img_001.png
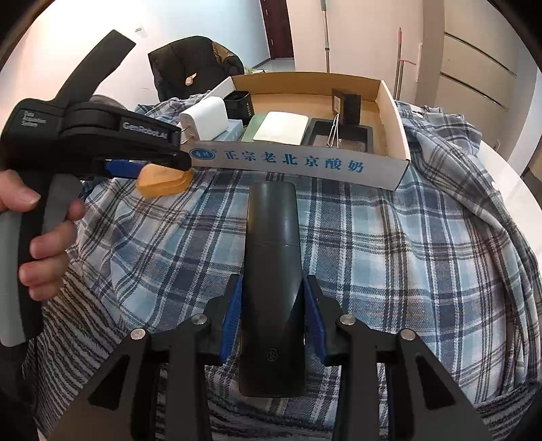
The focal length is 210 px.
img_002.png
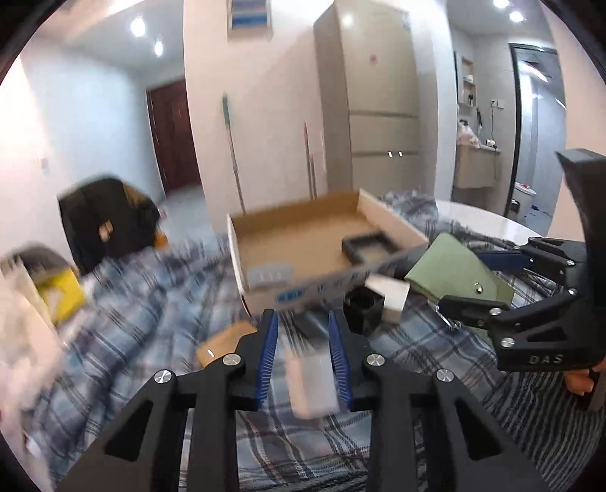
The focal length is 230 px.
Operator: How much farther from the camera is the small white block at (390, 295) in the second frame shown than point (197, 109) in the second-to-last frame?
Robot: 5.7 cm
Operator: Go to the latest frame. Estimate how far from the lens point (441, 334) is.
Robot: 19.6 cm
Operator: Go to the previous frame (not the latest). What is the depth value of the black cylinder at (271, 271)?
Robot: 11.8 cm
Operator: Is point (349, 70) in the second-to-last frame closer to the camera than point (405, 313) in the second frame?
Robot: No
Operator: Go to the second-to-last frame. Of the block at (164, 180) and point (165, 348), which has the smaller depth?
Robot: Point (165, 348)
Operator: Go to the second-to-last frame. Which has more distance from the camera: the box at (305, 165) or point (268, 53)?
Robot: Point (268, 53)
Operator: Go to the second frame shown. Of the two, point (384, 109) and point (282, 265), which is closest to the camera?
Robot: Point (282, 265)
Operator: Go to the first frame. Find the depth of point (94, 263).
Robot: 16.3 cm
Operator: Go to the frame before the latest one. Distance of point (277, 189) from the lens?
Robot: 15.0 cm
